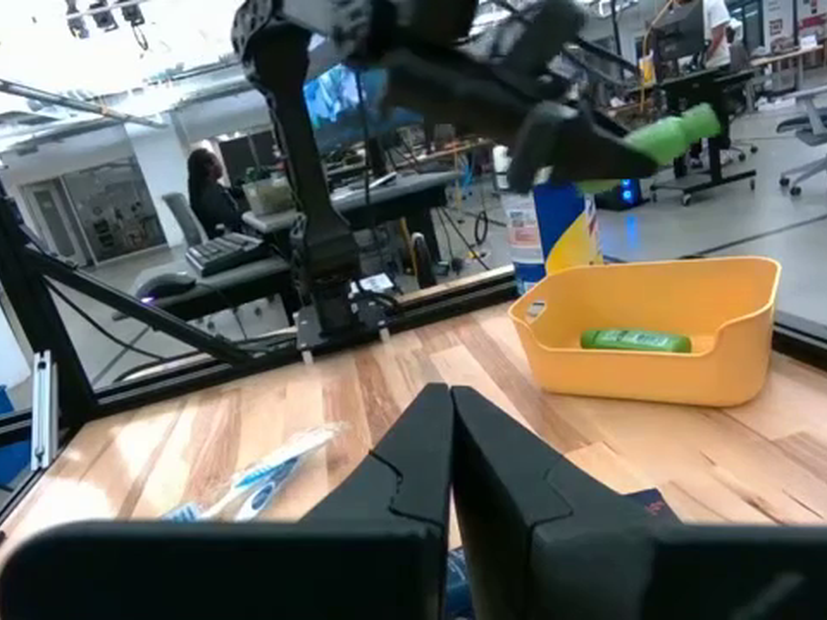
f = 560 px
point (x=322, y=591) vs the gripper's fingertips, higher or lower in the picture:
lower
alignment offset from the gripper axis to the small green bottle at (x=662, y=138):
right by 18.3 cm, then up by 3.1 cm
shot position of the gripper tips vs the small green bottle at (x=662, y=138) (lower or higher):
lower
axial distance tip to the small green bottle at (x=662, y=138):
33.4 cm
